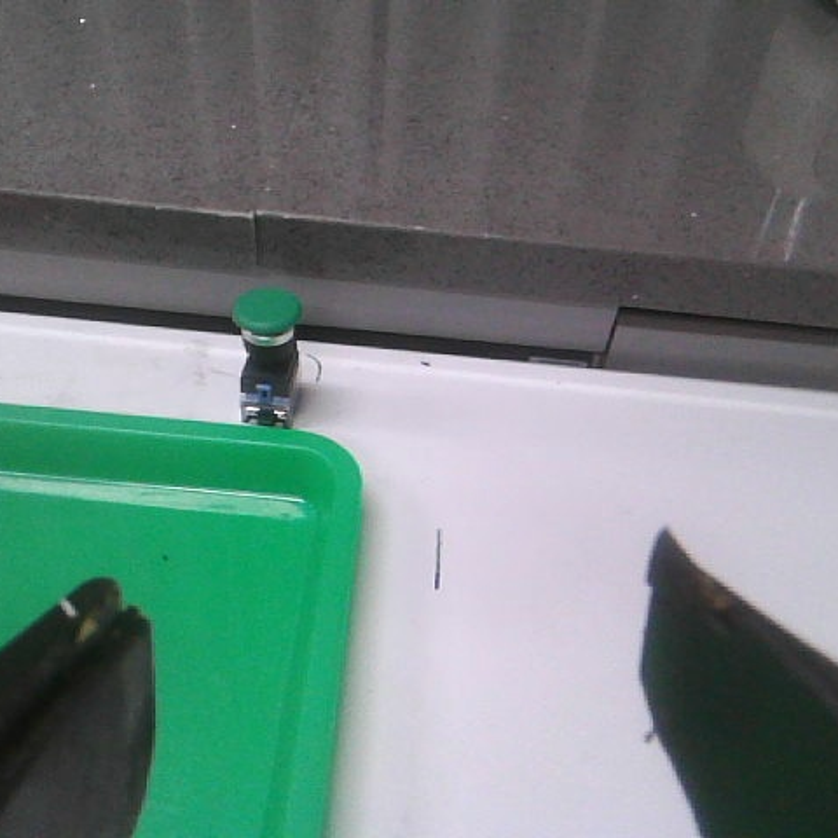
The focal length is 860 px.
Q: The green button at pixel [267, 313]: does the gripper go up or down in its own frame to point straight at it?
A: Down.
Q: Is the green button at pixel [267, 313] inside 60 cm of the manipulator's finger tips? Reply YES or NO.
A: YES.
